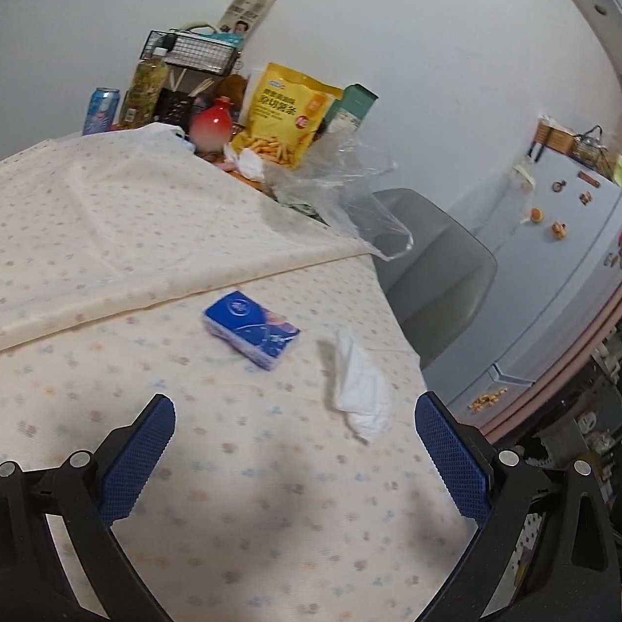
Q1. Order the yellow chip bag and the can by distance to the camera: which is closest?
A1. the can

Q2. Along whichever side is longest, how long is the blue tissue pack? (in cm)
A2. 7.2 centimeters

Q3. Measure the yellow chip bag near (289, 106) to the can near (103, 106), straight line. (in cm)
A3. 42.8 centimeters

